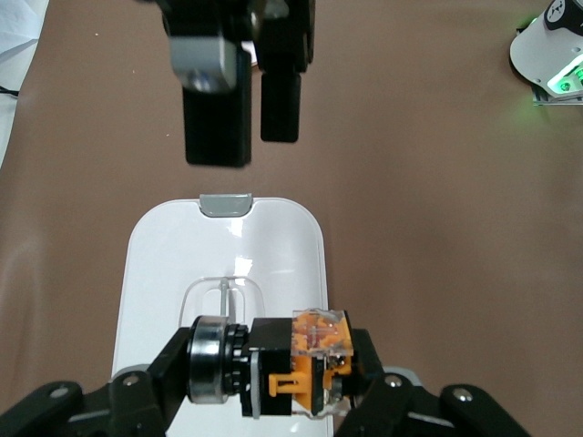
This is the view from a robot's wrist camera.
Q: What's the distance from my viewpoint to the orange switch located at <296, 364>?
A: 13.0 cm
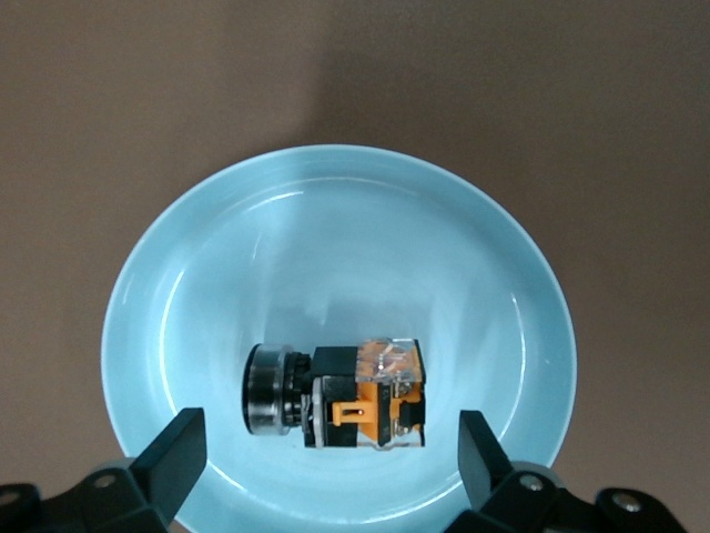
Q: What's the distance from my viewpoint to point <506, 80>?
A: 15.9 cm
